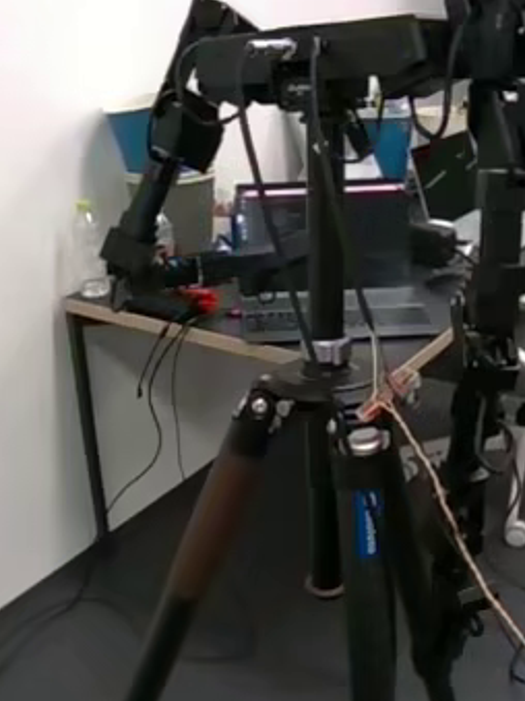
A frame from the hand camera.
> Could you figure out which of the point at 120,271 and the point at 499,36 is farther away?
The point at 120,271
> Range to the point at 507,693? Give it in cm. A rough figure will do.
161 centimeters
> Where along the depth axis is the point at 222,311, counting from the camera? Give it in cm. A rough figure will do.
166 centimeters
> How far back from the lens is the point at 371,240? Give it in cm. A rough figure will do.
172 centimeters
> The point at 106,586 is how far from the camera? Give it in cm. A rough figure will do.
192 centimeters
> What depth would a depth sensor at the camera report for the point at 373,284? Give it in cm. A rough figure will do.
174 centimeters
